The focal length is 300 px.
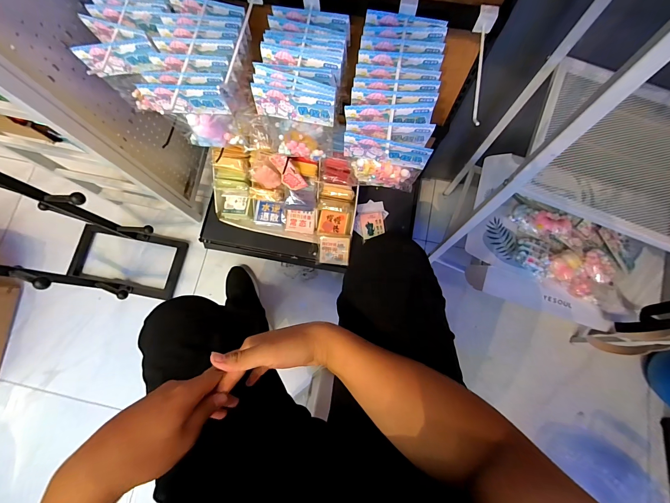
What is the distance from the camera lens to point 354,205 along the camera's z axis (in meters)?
0.92

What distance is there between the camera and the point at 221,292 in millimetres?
1055

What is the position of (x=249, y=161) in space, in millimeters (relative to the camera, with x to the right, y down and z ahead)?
(-242, -255, 858)

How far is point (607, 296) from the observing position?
72.2 centimetres

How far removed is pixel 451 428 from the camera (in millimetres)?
331

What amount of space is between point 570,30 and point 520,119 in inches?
15.51

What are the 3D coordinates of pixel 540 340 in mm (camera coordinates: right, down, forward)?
(686, 298, 1013)

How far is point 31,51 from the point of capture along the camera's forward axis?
0.52 m

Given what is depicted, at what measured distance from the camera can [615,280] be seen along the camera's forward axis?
744 millimetres

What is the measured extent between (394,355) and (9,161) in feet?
4.81

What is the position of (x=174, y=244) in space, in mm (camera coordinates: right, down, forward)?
(-569, -25, 1074)

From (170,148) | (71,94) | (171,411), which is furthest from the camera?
(170,148)

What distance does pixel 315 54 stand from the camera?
18.33 inches

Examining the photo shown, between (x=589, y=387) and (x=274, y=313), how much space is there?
106.3 centimetres

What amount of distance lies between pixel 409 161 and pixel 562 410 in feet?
3.44

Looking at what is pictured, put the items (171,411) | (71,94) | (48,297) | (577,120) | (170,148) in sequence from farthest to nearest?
(48,297) > (170,148) > (71,94) > (577,120) > (171,411)

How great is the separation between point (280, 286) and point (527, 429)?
924mm

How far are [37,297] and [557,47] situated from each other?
1.56 m

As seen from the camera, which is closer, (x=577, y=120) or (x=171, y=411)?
(x=171, y=411)

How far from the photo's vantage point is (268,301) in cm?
106.4

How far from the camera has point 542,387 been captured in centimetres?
99.1

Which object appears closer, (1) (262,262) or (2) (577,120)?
(2) (577,120)

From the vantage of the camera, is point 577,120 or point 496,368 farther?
point 496,368
